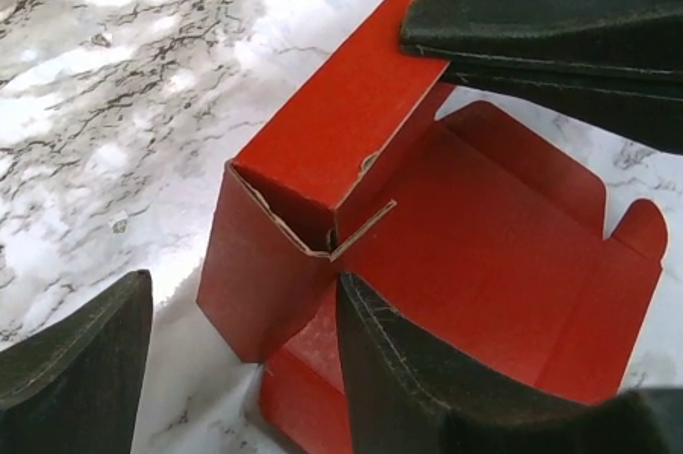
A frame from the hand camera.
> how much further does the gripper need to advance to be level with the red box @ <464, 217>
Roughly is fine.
Approximately 6 cm
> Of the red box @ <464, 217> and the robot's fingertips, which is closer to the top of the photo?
The red box @ <464, 217>
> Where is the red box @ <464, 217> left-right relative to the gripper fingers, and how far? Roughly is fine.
Right 8 cm
